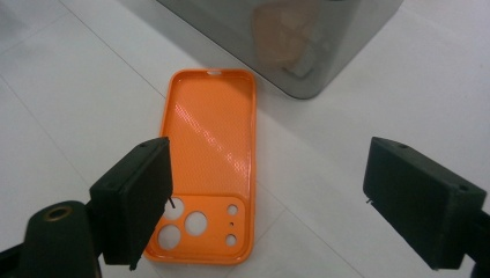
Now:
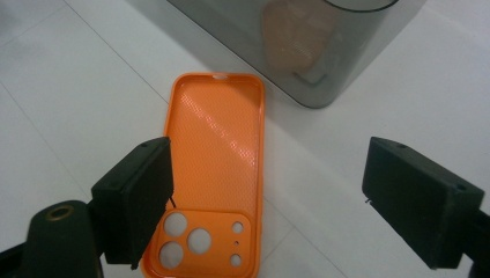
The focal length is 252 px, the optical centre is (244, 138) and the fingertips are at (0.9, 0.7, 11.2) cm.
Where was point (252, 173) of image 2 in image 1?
[246, 159]
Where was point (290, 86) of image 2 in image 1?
[280, 79]
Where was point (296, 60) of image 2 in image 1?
[284, 56]
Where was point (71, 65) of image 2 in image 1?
[73, 65]
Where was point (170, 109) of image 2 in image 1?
[167, 103]
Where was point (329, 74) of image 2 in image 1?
[316, 68]
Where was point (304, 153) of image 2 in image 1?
[294, 140]
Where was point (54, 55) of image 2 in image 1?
[58, 56]
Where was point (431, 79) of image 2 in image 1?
[410, 72]
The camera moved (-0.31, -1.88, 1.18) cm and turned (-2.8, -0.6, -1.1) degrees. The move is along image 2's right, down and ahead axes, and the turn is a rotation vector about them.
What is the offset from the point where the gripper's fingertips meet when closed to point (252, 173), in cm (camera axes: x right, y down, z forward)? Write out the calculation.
Same point in image 1: (246, 159)
Lens distortion: small
With the camera's turn undone = (246, 159) rotated by (2.8, 0.6, 1.1) degrees = (248, 147)
Parallax in y = 147 - 173 = -26 px
Pixels from centre = 147 - 138 = 9 px
Depth = (focal length * move down - pixels from centre * move ahead) / parallax = (252 * (-1.88) - 9 * 1.18) / (-26) = (-473.76 - 10.62) / (-26) = -484.38 / (-26) = 18.6 cm
Right of the camera = (x - centre x) * depth / focal length = (252 - 244) * 18.6 / 252 = 0.6 cm
Down from the camera = (y - centre y) * depth / focal length = (173 - 138) * 18.6 / 252 = 2.6 cm
Offset = (right, down, depth) - fingertips = (0.6, 2.6, 18.6) - (0.9, 0.7, 11.2) = (-0.3, 1.9, 7.4) cm
Would the fingertips close on that exact spot? no
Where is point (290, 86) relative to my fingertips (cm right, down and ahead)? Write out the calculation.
Same point in image 1: (280, 79)
Lens distortion: small
With the camera's turn undone = (280, 79) rotated by (2.8, 0.6, 1.1) degrees = (284, 66)
Parallax in y = 66 - 86 = -20 px
Pixels from centre = 66 - 138 = -72 px
Depth = (focal length * move down - pixels from centre * move ahead) / parallax = (252 * (-1.88) - (-72) * 1.18) / (-20) = (-473.76 - (-84.96)) / (-20) = -388.8 / (-20) = 19.4 cm
Right of the camera = (x - centre x) * depth / focal length = (290 - 244) * 19.4 / 252 = 3.5 cm
Down from the camera = (y - centre y) * depth / focal length = (86 - 138) * 19.4 / 252 = -4.0 cm
Offset = (right, down, depth) - fingertips = (3.5, -4.0, 19.4) - (0.9, 0.7, 11.2) = (2.6, -4.7, 8.2) cm
Would the fingertips close on that exact spot? no
